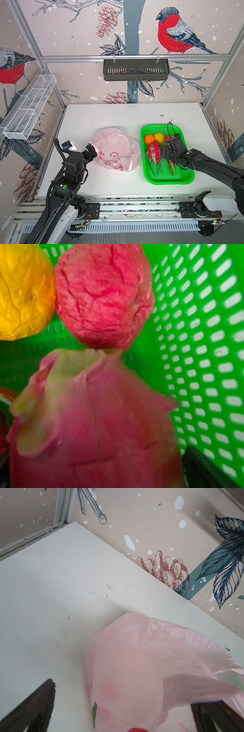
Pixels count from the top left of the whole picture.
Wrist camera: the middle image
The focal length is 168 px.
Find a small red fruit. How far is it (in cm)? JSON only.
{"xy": [104, 288], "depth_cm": 8.6}
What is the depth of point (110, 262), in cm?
8.9
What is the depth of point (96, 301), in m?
0.088
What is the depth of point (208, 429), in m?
0.093
